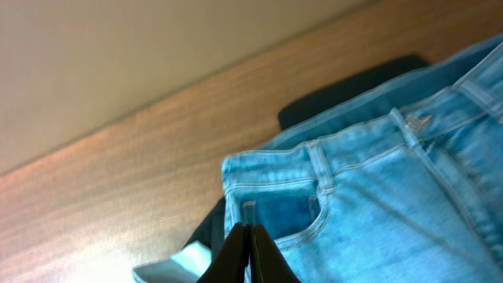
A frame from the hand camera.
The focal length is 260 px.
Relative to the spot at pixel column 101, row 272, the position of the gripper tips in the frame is higher.
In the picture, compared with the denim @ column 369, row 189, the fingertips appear lower.
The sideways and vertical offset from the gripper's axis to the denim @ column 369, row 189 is 11 centimetres right and 6 centimetres down.
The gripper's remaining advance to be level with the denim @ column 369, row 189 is 12 centimetres.
